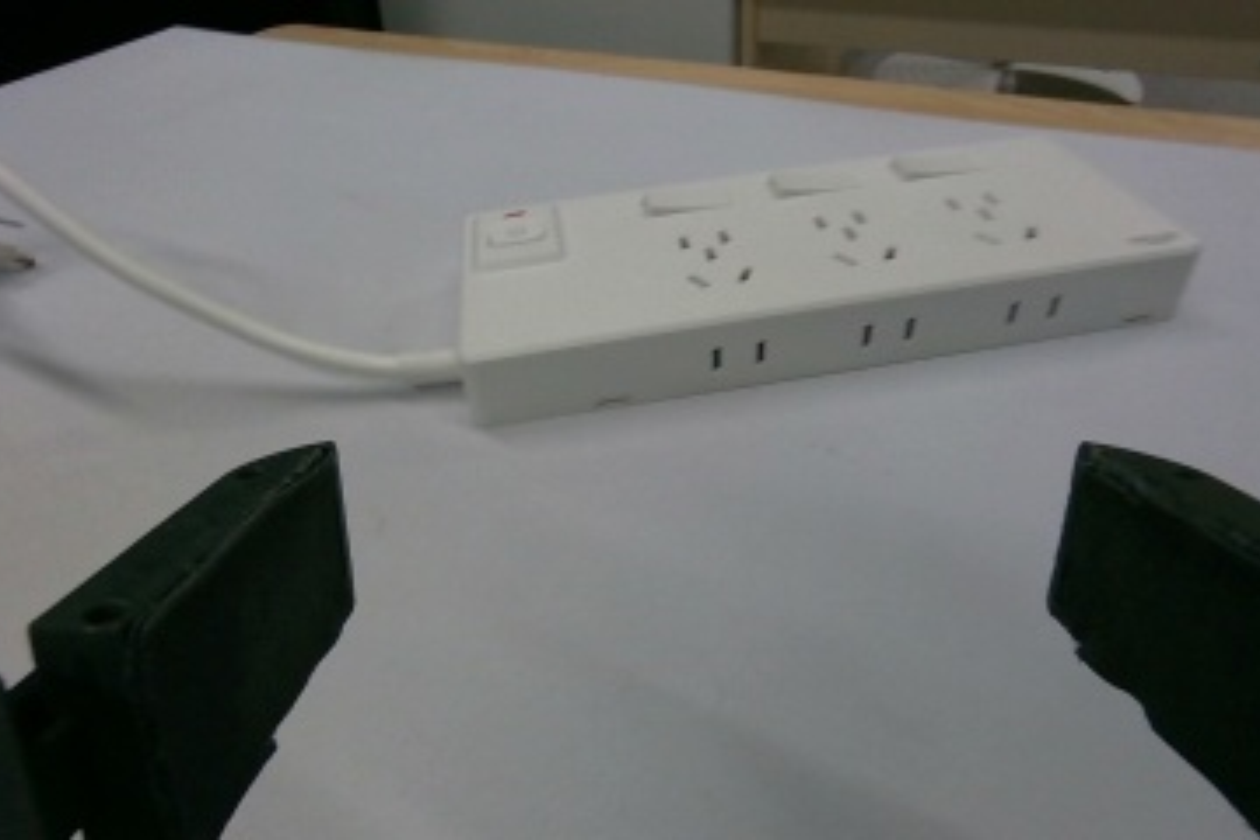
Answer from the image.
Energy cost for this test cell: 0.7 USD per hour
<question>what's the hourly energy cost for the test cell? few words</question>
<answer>0.7 USD per hour</answer>
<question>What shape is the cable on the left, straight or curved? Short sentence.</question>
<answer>The cable is curved.</answer>
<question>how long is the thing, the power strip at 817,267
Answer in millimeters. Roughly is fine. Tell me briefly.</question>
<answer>around 210 mm</answer>
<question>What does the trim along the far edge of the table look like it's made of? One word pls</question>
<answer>Wood</answer>
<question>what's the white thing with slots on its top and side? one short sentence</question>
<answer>It's a power strip.</answer>
